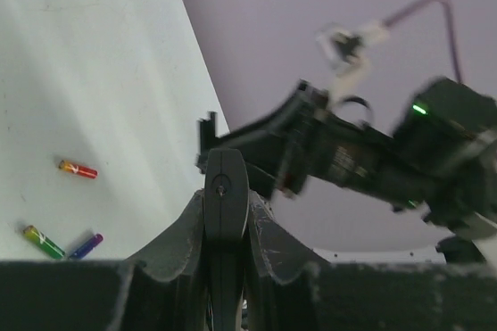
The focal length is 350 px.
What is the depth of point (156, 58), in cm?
56.4
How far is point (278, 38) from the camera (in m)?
0.739
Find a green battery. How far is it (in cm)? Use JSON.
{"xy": [30, 233], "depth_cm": 30.1}
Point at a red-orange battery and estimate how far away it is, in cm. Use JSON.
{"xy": [66, 166], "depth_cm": 35.1}
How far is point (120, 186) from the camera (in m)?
0.426
